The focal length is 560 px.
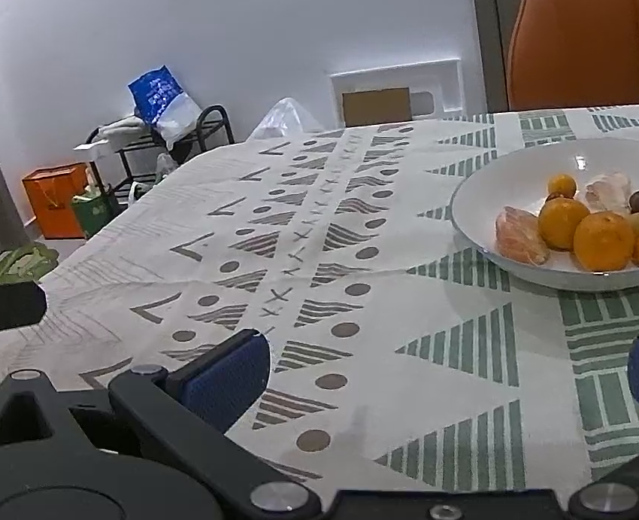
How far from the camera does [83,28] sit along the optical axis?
85.53 inches

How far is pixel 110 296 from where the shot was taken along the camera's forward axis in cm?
48.4

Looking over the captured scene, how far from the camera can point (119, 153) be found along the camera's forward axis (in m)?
2.315

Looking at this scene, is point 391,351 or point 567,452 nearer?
point 567,452

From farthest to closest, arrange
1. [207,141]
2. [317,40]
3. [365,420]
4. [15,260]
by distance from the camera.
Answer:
[15,260] → [207,141] → [317,40] → [365,420]

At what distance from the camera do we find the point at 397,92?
1842mm

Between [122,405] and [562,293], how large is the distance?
1.038 ft

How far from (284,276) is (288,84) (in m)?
1.696

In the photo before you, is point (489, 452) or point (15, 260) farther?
point (15, 260)

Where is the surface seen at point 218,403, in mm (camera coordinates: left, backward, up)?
(22, -115, -30)

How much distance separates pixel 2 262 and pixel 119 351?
268.4cm

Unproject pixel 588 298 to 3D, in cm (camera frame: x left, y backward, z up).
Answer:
(-16.8, -32.6, -2.7)

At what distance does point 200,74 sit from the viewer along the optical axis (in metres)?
2.106

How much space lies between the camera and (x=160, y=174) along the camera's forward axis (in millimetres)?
2116

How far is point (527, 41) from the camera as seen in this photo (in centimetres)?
75.3

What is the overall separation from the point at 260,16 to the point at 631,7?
1450mm

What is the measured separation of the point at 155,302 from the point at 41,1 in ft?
7.841

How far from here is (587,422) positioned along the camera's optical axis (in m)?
0.247

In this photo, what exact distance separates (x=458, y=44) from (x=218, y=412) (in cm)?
184.0

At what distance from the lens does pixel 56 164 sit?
2606mm

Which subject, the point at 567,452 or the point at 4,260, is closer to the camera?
the point at 567,452

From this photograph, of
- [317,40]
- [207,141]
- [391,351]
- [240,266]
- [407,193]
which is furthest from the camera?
[207,141]

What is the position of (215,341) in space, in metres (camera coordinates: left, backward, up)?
(0.075, -0.394, -0.058)
